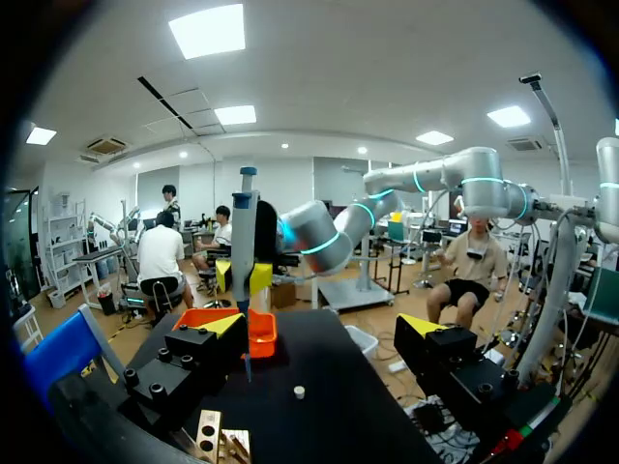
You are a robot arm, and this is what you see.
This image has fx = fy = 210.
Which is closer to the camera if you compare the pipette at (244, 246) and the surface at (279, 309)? Pretty sure it's the pipette at (244, 246).
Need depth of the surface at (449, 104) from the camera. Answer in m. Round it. That's 1.95m.
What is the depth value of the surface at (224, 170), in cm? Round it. Looks like 469cm.
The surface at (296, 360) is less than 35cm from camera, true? No.
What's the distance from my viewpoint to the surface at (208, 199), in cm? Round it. Looks like 478cm.
